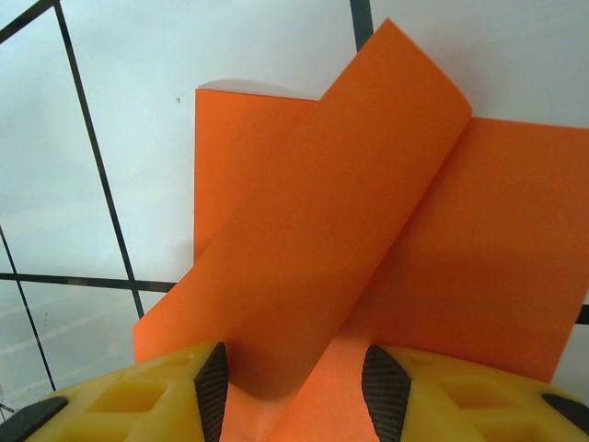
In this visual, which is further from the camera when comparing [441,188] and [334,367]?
[334,367]

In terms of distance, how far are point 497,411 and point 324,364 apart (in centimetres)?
4.8

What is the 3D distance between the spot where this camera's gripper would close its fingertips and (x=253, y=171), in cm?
5.0

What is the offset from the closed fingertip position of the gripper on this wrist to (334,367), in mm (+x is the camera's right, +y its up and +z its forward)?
(9, -4, 3)

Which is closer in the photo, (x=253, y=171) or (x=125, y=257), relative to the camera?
(x=253, y=171)

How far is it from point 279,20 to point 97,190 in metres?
0.09

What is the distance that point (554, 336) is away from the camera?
0.227 feet

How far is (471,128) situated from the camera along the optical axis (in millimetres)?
67

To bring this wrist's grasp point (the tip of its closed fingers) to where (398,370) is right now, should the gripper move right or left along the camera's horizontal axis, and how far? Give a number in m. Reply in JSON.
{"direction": "right", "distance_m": 0.020}

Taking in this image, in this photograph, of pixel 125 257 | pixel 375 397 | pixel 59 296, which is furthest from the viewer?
pixel 59 296

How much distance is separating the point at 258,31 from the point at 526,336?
3.45 inches

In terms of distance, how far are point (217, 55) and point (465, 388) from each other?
3.69 inches

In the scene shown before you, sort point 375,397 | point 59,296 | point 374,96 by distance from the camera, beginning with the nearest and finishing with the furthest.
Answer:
point 374,96
point 375,397
point 59,296

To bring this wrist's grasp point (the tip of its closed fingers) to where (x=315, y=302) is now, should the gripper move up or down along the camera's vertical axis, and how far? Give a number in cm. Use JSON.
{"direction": "up", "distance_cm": 1.8}

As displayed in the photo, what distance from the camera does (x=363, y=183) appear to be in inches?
2.74

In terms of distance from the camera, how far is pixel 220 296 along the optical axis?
0.286 ft

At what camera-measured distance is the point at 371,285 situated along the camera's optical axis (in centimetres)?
8.6

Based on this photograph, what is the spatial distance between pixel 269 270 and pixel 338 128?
0.110ft

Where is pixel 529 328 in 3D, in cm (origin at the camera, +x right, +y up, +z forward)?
(4.6, -2.0, 7.1)

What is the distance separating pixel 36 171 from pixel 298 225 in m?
0.14

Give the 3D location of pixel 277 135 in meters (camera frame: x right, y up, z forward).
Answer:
(-0.004, 0.022, 0.088)

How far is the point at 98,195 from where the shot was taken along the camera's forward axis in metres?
0.13

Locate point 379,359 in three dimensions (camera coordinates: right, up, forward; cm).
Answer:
(2.0, -3.1, 8.4)

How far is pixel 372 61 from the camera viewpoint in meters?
0.07

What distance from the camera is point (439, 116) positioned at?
6.5cm

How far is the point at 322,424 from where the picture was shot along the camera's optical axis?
0.10 metres

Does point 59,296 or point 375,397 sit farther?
point 59,296
